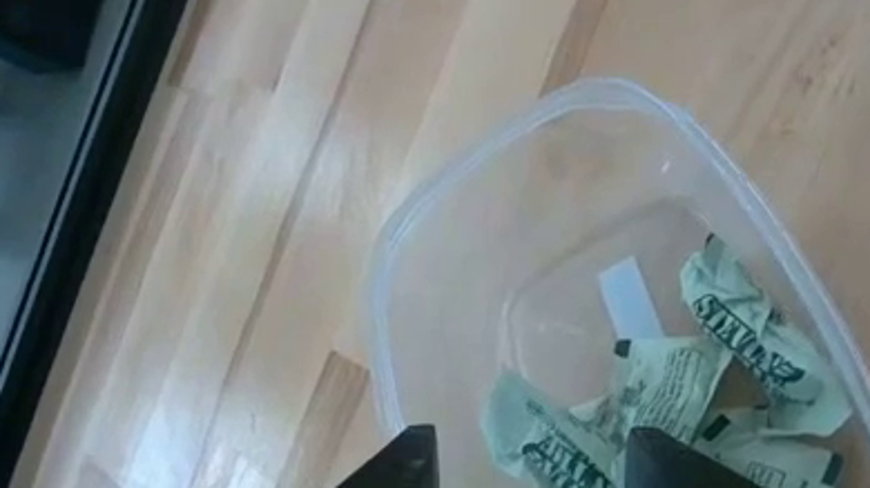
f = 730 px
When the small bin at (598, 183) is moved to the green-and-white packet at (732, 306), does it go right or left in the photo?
right
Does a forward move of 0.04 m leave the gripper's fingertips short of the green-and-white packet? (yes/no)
Yes
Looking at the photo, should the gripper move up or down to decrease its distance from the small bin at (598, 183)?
up
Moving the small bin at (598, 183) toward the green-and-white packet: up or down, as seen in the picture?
down
